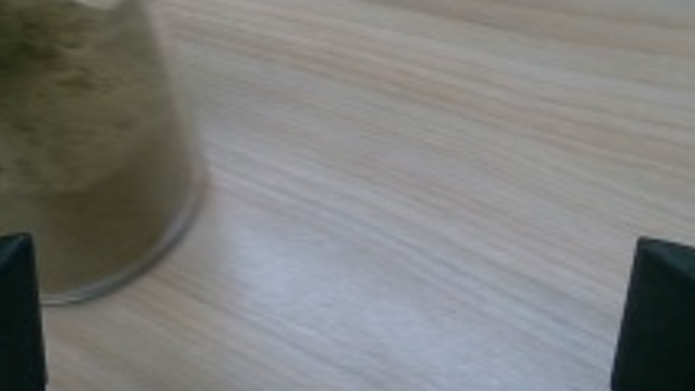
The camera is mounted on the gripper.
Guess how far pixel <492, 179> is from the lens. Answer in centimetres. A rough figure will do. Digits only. 17
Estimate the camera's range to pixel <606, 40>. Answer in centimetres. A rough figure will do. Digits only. 21
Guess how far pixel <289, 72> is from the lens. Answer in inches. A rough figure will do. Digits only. 8
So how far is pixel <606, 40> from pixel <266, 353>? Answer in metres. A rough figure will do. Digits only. 0.13
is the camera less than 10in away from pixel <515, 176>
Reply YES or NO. YES
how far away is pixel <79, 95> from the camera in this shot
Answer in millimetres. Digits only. 112
